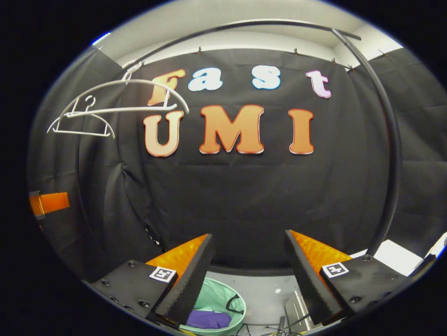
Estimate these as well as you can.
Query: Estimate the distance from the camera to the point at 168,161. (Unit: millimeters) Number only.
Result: 936
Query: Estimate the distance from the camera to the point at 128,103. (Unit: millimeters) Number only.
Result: 979
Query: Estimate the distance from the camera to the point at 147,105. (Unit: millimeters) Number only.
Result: 945
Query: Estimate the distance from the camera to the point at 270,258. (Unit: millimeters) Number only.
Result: 894
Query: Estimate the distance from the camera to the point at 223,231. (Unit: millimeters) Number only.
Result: 928
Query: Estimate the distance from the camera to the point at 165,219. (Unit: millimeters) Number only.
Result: 1011
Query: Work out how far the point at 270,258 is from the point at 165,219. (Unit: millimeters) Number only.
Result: 863
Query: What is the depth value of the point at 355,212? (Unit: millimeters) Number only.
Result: 716
